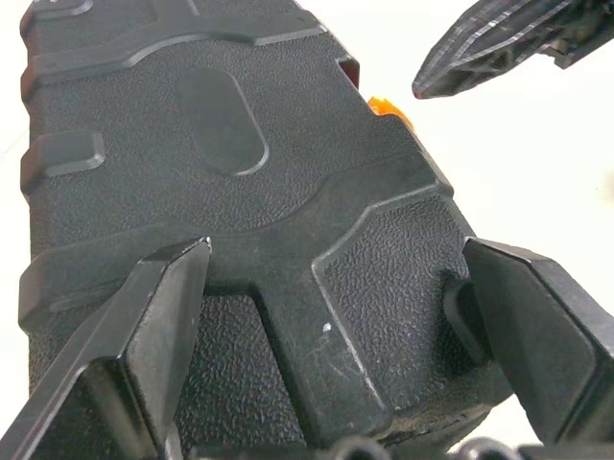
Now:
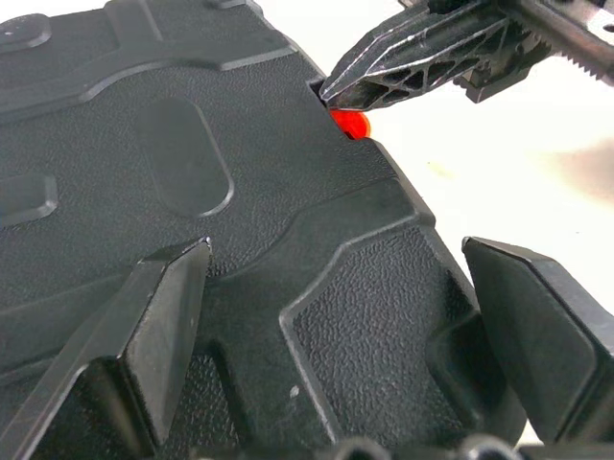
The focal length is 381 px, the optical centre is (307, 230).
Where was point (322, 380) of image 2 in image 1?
[351, 320]
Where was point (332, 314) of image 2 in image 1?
[359, 266]
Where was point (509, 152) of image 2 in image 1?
[519, 143]
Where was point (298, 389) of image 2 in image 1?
[330, 325]
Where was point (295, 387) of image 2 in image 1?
[328, 324]
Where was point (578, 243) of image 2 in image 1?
[580, 230]
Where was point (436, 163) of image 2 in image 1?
[449, 148]
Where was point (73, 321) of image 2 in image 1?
[122, 256]
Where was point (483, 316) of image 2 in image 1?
on the gripper
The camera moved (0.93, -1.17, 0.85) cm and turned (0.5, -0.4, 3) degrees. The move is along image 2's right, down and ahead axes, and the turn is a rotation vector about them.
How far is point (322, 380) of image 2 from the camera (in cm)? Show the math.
Same point in image 1: (351, 320)
Lens distortion: small
Corrected for the turn = (351, 320) rotated by (-0.5, 0.4, -3) degrees = (359, 321)
Parallax in y = 321 - 380 = -59 px
Pixels from centre = 321 - 230 = 91 px
Depth = (focal length · move down - pixels from centre · move ahead) / parallax = (381 · (-1.17) - 91 · 0.85) / (-59) = (-445.77 - 77.35) / (-59) = -523.12 / (-59) = 8.9 cm
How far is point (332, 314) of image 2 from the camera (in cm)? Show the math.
Same point in image 1: (359, 266)
Lens distortion: small
Corrected for the turn = (359, 266) rotated by (-0.5, 0.4, -3) degrees = (364, 267)
Parallax in y = 267 - 314 = -47 px
Pixels from centre = 267 - 230 = 37 px
Depth = (focal length · move down - pixels from centre · move ahead) / parallax = (381 · (-1.17) - 37 · 0.85) / (-47) = (-445.77 - 31.45) / (-47) = -477.22 / (-47) = 10.2 cm
